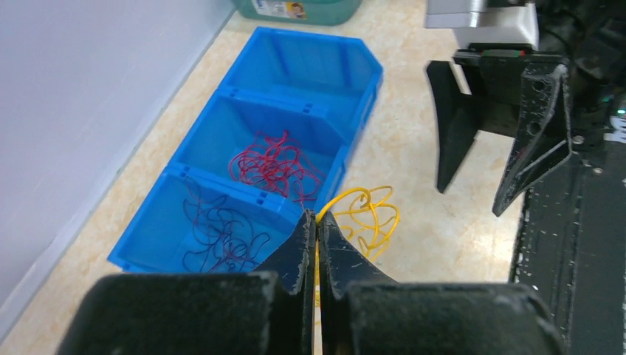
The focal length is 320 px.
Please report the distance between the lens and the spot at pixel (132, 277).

Estimated at 3.3 centimetres.

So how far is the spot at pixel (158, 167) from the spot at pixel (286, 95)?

Straight line: 29.1 centimetres.

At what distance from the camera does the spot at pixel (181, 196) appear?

50.6 centimetres, roughly.

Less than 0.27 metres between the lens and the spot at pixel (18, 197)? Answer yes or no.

No.

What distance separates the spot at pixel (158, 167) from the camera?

Estimated at 63.0 centimetres.

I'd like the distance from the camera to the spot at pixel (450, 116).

Roughly 28.1 centimetres from the viewpoint.

